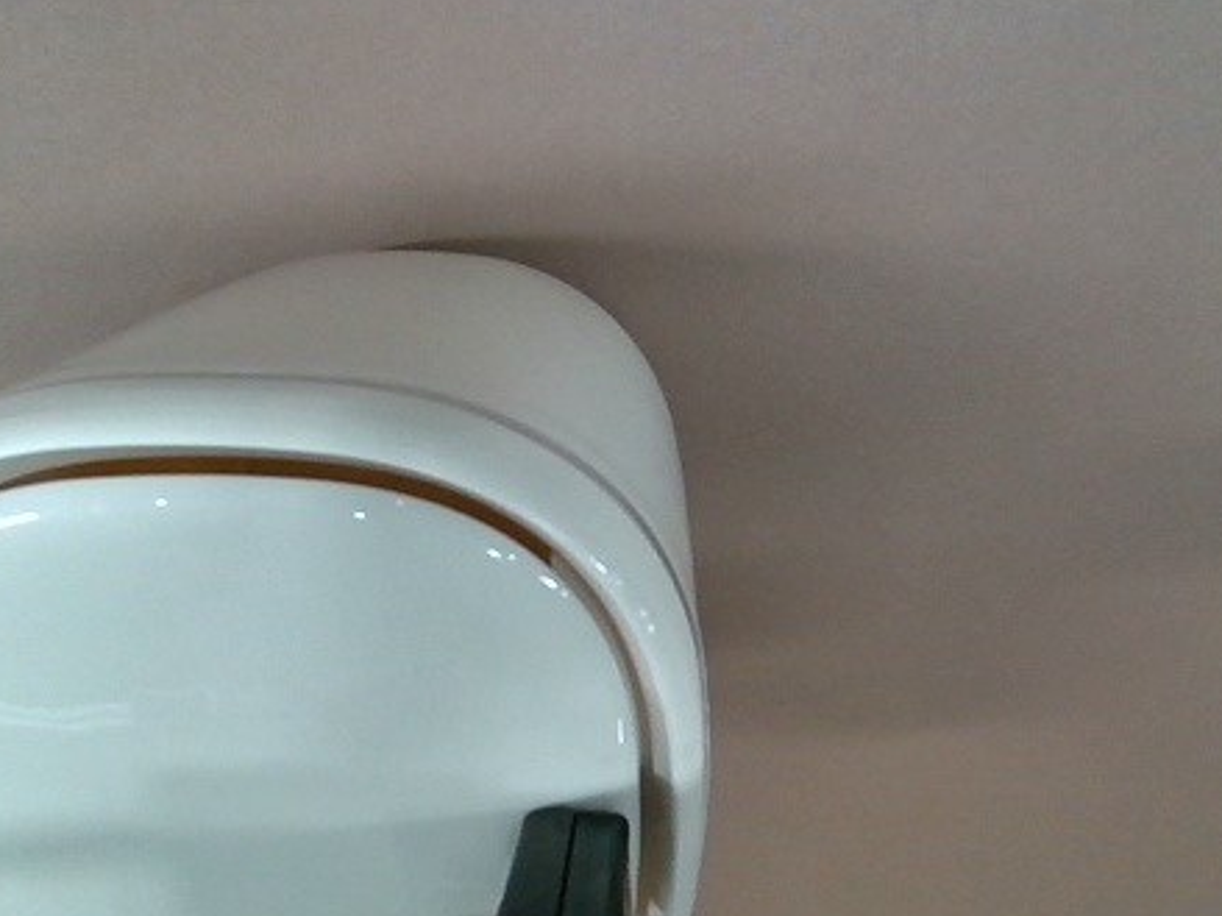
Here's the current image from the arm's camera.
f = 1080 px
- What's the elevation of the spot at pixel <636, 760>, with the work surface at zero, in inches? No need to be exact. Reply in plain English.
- The spot at pixel <636, 760> is 5 inches above the work surface.
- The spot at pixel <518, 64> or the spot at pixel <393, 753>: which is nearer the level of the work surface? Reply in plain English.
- Of the spot at pixel <518, 64> and the spot at pixel <393, 753>, the spot at pixel <518, 64> is lower.
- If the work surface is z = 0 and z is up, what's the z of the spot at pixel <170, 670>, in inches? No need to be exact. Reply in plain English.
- The spot at pixel <170, 670> is 5 inches above the work surface.
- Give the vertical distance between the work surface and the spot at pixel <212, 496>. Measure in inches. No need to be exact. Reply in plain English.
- The spot at pixel <212, 496> is 5 inches above the work surface.
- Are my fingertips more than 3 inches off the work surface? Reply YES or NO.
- YES.
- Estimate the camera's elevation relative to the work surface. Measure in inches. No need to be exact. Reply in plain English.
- The camera is 10 inches above the work surface.
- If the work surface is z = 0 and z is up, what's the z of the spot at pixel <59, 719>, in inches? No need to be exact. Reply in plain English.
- Measured up from the work surface, the spot at pixel <59, 719> is at 5 inches.
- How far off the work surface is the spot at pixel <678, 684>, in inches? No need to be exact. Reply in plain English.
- The spot at pixel <678, 684> is 5 inches above the work surface.
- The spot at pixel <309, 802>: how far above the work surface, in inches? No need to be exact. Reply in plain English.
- The spot at pixel <309, 802> is 5 inches above the work surface.
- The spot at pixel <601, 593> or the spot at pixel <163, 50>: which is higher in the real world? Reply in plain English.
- Of the spot at pixel <601, 593> and the spot at pixel <163, 50>, the spot at pixel <601, 593> is higher.
